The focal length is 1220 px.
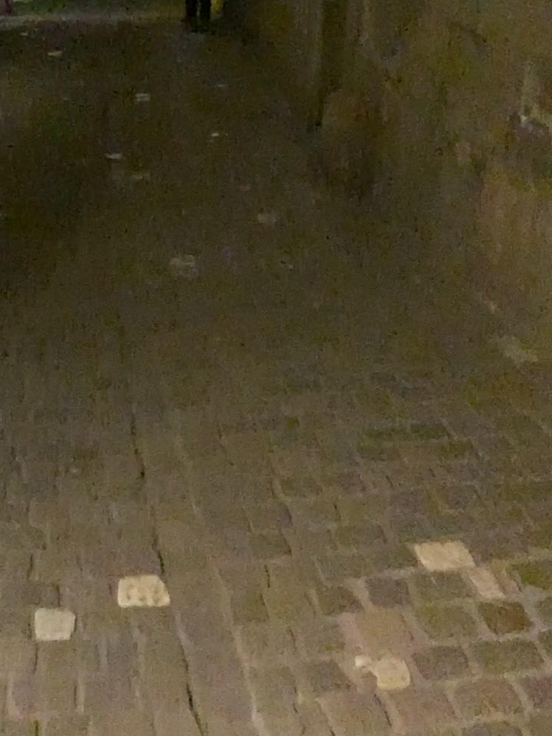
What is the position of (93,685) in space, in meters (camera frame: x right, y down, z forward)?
(-0.32, 0.56, 2.17)

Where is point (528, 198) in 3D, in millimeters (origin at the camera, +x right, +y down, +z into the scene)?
(746, -505, 3675)

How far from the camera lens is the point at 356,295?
13.4ft

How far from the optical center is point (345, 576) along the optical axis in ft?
8.29

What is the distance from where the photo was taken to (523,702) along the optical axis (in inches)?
84.8

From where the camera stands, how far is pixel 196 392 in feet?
11.0

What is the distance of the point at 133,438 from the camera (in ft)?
10.1

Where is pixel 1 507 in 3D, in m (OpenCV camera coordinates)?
(-0.62, 0.31, 2.72)

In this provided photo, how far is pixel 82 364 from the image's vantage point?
351cm

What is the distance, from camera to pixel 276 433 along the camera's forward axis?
10.3 feet

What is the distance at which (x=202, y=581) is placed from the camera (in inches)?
98.6

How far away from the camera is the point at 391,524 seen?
2.72m
